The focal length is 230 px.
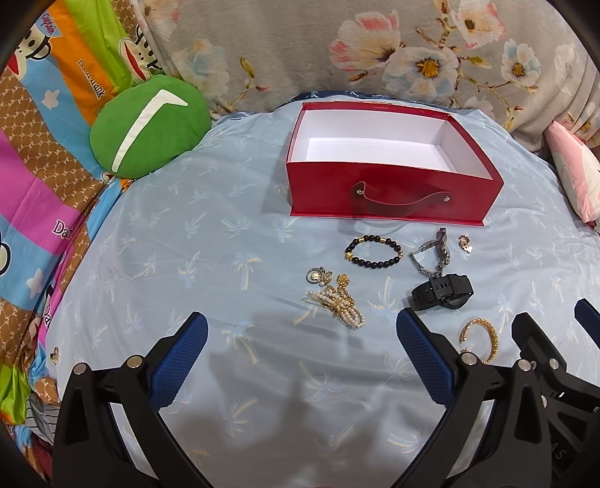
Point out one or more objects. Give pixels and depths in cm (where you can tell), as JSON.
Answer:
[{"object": "small gold earring", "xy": [465, 242], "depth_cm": 27.8}, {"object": "gold bangle", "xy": [482, 338]}, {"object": "black bead bracelet", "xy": [373, 250]}, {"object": "floral blanket", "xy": [338, 49], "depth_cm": 40.4}, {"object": "silver watch", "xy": [431, 253], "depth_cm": 27.9}, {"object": "green round cushion", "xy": [150, 126], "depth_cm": 45.2}]

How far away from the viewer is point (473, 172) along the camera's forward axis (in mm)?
315

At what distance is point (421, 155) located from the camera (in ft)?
1.36

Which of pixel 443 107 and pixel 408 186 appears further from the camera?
pixel 443 107

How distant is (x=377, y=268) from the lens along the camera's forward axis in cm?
27.5

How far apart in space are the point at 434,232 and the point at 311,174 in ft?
0.65

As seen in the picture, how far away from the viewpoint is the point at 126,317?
0.840 feet

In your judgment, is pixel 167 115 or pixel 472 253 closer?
pixel 472 253

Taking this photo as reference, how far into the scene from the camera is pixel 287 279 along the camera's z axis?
0.912 feet

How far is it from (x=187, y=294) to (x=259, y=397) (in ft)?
0.53

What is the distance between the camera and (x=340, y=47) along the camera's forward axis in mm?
399

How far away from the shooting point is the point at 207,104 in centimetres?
57.7

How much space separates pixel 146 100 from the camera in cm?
42.9

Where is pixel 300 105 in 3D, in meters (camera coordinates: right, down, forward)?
(0.001, -0.355, 0.518)

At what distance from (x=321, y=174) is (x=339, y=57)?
40.4 centimetres

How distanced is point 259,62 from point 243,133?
0.675 ft

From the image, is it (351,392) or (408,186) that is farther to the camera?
(408,186)

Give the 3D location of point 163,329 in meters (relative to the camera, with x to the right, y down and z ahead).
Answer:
(-0.176, 0.111, 0.245)
